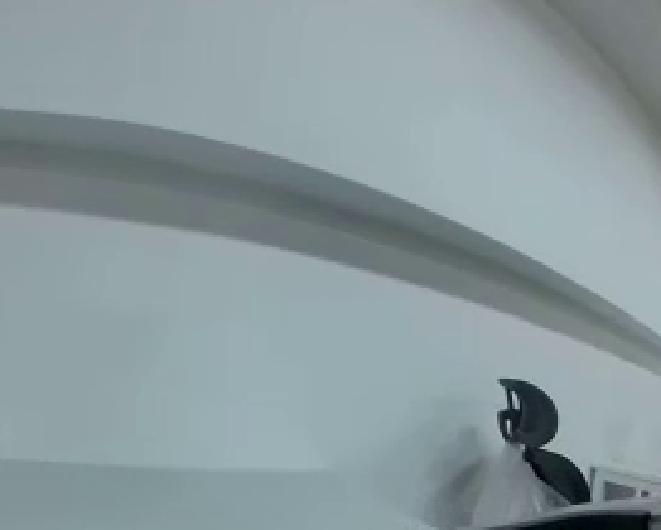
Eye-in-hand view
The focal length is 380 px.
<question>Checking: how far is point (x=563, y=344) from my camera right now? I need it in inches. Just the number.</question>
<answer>57</answer>
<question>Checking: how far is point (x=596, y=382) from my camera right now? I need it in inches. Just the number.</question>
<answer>61</answer>
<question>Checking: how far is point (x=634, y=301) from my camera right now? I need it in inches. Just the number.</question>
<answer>63</answer>
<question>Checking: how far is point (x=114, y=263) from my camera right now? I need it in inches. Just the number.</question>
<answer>31</answer>
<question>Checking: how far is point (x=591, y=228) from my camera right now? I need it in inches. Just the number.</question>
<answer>58</answer>
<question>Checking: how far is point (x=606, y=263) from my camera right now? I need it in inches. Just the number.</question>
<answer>59</answer>
